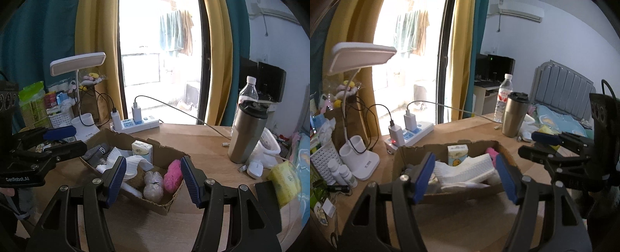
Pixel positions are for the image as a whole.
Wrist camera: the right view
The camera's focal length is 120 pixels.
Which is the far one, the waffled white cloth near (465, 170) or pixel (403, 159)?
pixel (403, 159)
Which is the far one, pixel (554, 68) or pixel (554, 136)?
pixel (554, 68)
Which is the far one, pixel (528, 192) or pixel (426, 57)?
pixel (426, 57)
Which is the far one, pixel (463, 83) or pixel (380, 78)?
pixel (380, 78)
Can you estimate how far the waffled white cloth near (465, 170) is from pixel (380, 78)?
1.941 metres
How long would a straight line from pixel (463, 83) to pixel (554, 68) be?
1.751 metres
